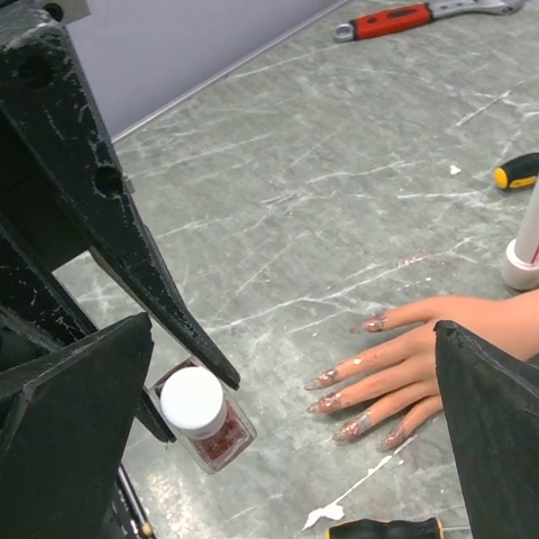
Q1. Would the claim 'the black-and-yellow screwdriver at (x=514, y=174) sits to the left of the small bottle at (x=204, y=416) from the camera's view' be a mistake?
A1. Yes

Q2. If a curtain were drawn across the photo starting from the left edge, would the black-and-yellow screwdriver at (x=514, y=174) be hidden before the centre is?
A2. No

Q3. Should the photographer's focus distance for the small bottle at (x=204, y=416) be set nearer or farther compared with that for the black-and-yellow screwdriver at (x=514, y=174)?
A3. Nearer

Q4. With y measured upward from the image's bottom edge, which of the black-and-yellow screwdriver at (x=514, y=174) or the small bottle at (x=204, y=416) comes first when sorting by y ascending?
A4. The small bottle

Q5. After applying np.flipud to the image, which would appear higher, the small bottle at (x=204, y=416) or the black-and-yellow screwdriver at (x=514, y=174)?
A5. The small bottle

